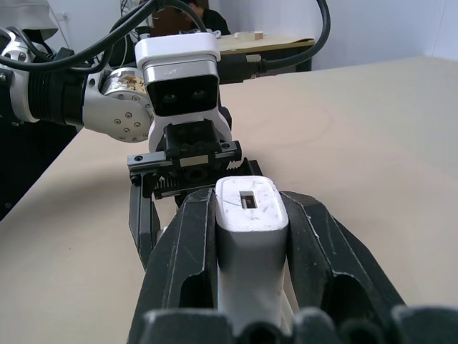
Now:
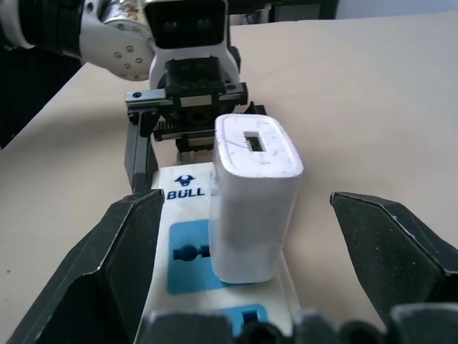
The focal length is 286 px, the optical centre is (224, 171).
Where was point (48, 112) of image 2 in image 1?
[50, 177]
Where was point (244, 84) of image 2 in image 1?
[237, 142]
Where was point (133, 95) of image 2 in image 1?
[134, 159]
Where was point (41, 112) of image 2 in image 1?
[43, 178]
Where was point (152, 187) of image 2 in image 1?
hidden
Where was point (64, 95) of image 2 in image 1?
[64, 160]
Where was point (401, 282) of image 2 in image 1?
on the gripper
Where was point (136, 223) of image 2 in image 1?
on the gripper
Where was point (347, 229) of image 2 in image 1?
on the gripper
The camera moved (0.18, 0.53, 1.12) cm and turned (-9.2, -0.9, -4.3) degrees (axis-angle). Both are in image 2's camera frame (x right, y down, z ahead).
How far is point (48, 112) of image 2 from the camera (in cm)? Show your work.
In image 1: (50, 177)
Lens distortion: small
Without the rotation = (50, 177) rotated by (9.2, 0.9, 4.3) degrees = (56, 118)
Parallax in x = 56 - 48 = 8 px, too small to triangulate
Depth ~ 31.4 cm
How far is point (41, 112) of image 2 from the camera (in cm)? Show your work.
In image 1: (43, 178)
Lens distortion: small
Without the rotation = (43, 178) rotated by (9.2, 0.9, 4.3) degrees = (49, 118)
Parallax in x = 49 - 41 = 8 px, too small to triangulate
Depth ~ 31.6 cm
